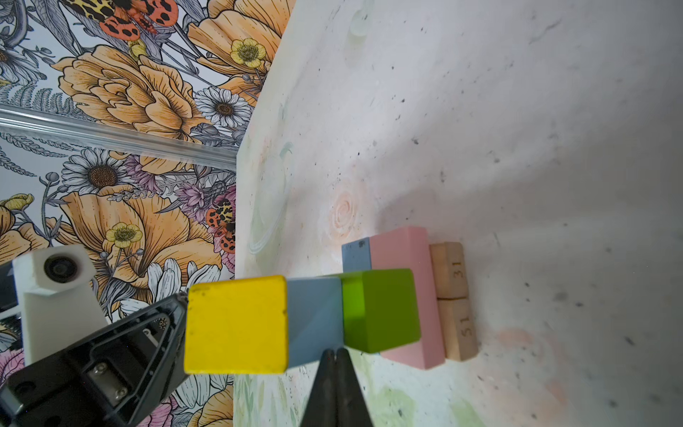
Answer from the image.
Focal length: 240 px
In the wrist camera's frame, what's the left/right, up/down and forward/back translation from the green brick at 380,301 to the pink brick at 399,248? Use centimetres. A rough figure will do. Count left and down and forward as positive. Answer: (-1, -2, 2)
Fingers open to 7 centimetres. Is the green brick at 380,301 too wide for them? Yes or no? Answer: No.
